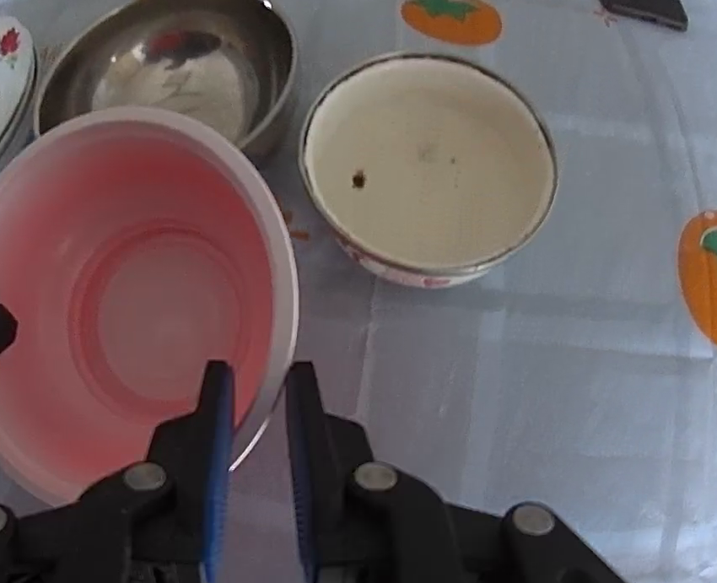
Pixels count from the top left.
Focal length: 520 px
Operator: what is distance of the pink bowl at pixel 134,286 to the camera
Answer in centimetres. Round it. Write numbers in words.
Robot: eighteen centimetres
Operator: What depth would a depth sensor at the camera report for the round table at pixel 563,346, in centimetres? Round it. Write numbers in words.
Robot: twenty-two centimetres
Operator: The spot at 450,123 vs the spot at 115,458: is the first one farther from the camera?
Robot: yes
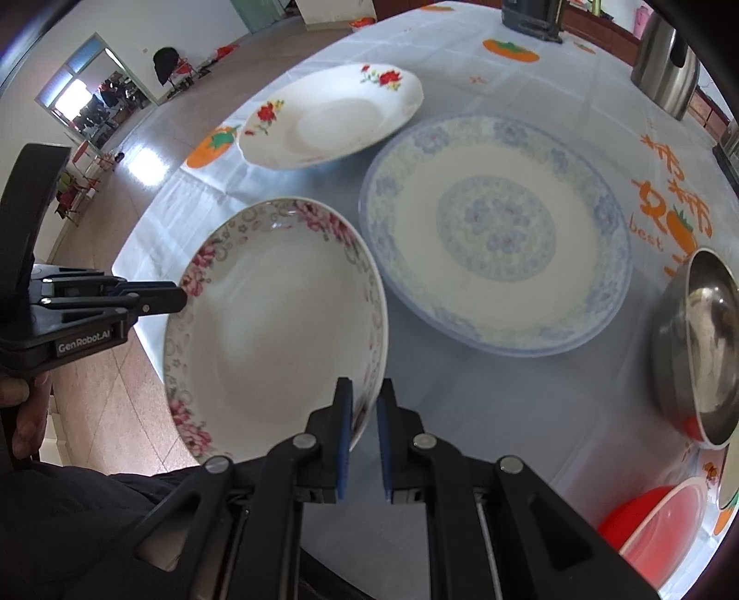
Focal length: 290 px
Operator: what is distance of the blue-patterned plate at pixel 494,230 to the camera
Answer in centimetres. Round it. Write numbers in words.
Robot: sixteen centimetres
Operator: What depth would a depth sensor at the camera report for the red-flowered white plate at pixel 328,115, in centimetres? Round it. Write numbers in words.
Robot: twenty-three centimetres
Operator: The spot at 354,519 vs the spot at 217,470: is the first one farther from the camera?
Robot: yes
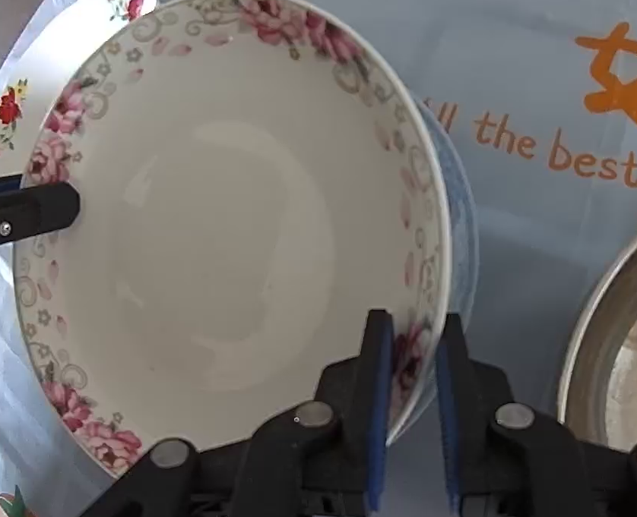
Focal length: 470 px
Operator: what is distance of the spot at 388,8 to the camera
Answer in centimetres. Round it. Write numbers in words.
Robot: twenty-one centimetres
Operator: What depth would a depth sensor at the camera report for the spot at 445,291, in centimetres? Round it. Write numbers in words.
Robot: eleven centimetres
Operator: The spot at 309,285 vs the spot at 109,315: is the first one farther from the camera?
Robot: no
